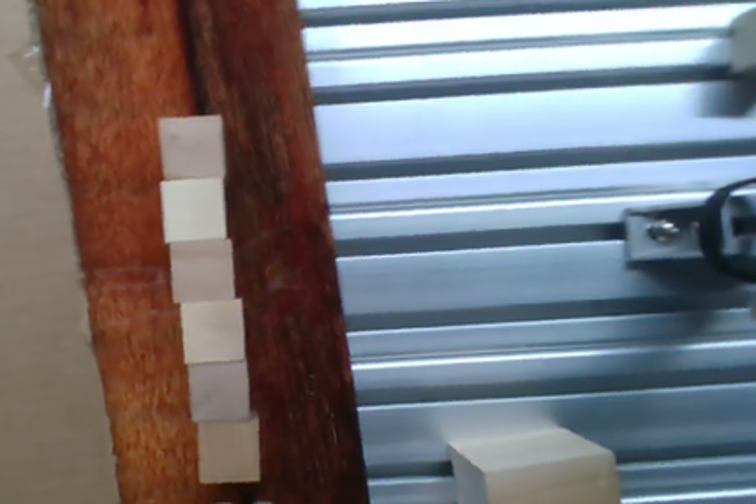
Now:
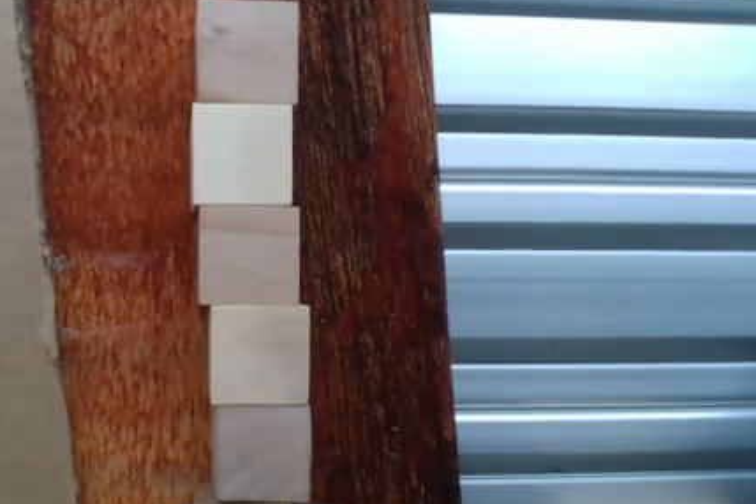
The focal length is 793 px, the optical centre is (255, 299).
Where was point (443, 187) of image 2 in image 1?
[335, 217]
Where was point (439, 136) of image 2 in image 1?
[330, 184]
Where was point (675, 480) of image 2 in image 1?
[506, 401]
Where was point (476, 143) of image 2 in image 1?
[362, 186]
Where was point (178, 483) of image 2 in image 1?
[174, 418]
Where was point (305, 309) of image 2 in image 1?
[239, 302]
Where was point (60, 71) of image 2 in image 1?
[82, 163]
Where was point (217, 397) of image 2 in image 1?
[188, 359]
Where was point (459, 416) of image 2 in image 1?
[356, 366]
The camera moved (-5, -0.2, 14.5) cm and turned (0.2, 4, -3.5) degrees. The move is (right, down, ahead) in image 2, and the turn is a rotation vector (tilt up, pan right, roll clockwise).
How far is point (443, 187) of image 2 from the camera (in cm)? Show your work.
Same point in image 1: (335, 217)
Lens distortion: small
Without the rotation = (335, 217) rotated by (-0.2, -4, 3.5) degrees = (284, 224)
Parallax in x = 284 - 443 = -159 px
Pixels from centre = 284 - 255 = 29 px
Depth = (focal length × move right - pixels from centre × move ahead) / parallax = (793 × (-5) - 29 × 14.5) / (-159) = (-3965 - 420.5) / (-159) = -4385.5 / (-159) = 27.6 cm
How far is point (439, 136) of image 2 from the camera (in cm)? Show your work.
Same point in image 1: (330, 184)
Lens distortion: small
Without the rotation = (330, 184) rotated by (-0.2, -4, 3.5) degrees = (281, 190)
Parallax in x = 281 - 439 = -158 px
Pixels from centre = 281 - 255 = 26 px
Depth = (focal length × move right - pixels from centre × move ahead) / parallax = (793 × (-5) - 26 × 14.5) / (-158) = (-3965 - 377) / (-158) = -4342 / (-158) = 27.5 cm
